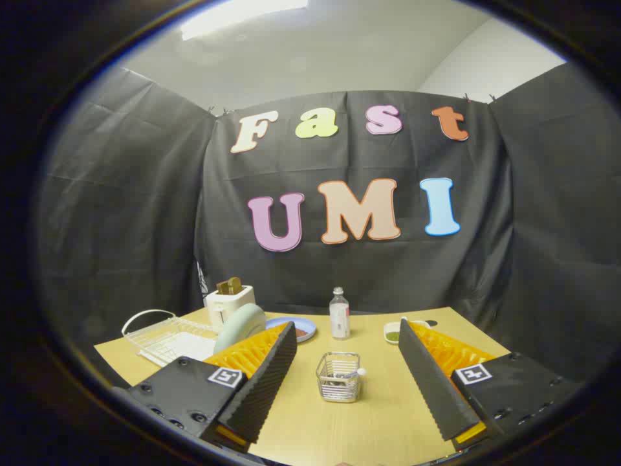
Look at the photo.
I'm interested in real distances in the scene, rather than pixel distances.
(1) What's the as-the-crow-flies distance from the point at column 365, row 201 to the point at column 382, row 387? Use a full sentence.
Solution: Between the point at column 365, row 201 and the point at column 382, row 387, the distance is 82.1 cm.
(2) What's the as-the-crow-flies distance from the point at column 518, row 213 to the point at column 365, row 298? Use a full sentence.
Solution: Between the point at column 518, row 213 and the point at column 365, row 298, the distance is 86.7 cm.
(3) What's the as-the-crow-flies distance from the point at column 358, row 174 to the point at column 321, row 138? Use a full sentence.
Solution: Between the point at column 358, row 174 and the point at column 321, row 138, the distance is 31.1 cm.
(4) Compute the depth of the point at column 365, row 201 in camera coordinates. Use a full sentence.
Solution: The z-distance from the camera to the point at column 365, row 201 is 92.0 cm.
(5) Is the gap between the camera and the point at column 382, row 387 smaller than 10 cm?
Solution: Nope.
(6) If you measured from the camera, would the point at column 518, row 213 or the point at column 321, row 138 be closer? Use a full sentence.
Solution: Comparing the point at column 518, row 213 with the point at column 321, row 138, the nearer to the camera is the point at column 518, row 213.
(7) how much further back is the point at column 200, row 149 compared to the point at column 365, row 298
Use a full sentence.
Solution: Relative to the point at column 365, row 298, the point at column 200, row 149 is further back by 16.6 cm.
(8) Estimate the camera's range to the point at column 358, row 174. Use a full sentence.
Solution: The camera is separated from the point at column 358, row 174 by 94.0 cm.
